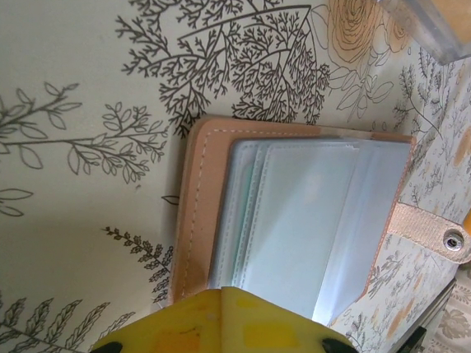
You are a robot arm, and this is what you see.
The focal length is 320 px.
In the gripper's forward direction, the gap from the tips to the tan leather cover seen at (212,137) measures 0.3 inches.
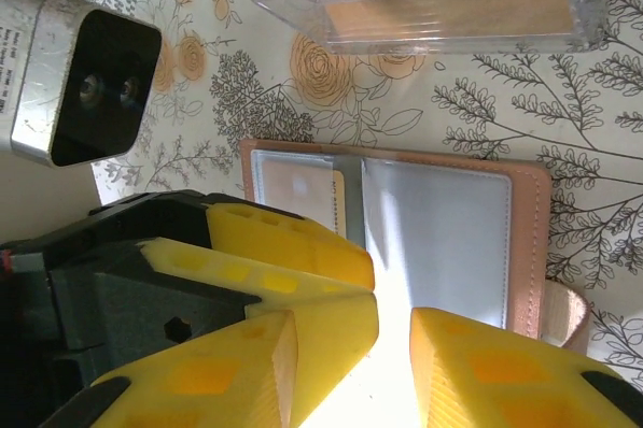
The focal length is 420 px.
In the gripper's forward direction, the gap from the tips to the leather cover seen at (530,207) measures 2.1 inches.
